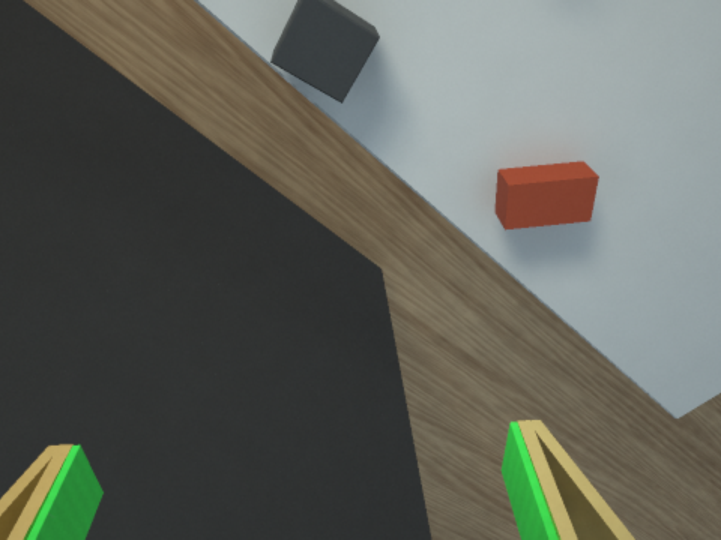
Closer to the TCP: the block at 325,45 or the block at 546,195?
the block at 325,45

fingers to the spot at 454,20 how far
0.284m

